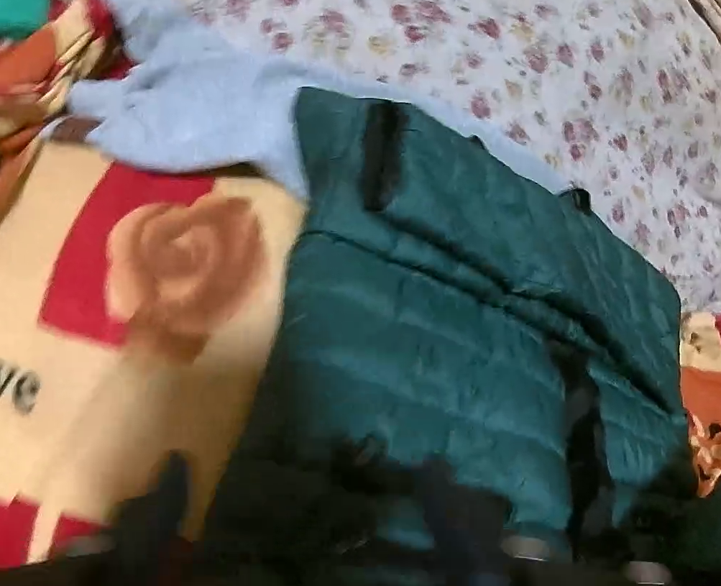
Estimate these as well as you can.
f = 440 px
Work out whether the point at column 373, row 18 or the point at column 33, row 145 is the more distant one. Answer: point at column 373, row 18
Work out whether the point at column 563, row 533 or the point at column 542, row 332 is the more distant one. Answer: point at column 542, row 332
Work out whether the point at column 632, row 115 or the point at column 113, row 405 is the more distant one. Answer: point at column 632, row 115
At what distance from the camera does the point at column 506, row 323 appear, in centimeters? Answer: 31
Estimate the distance that separates the point at column 33, row 145 and the point at column 113, row 405. Measure in centimeters. Answer: 23
What's the spatial distance between the point at column 542, row 332 and the point at column 563, row 533, in centimeters? Answer: 16
Quick check: how far is the point at column 632, row 115 from the point at column 506, row 323, in centimeters? Answer: 48
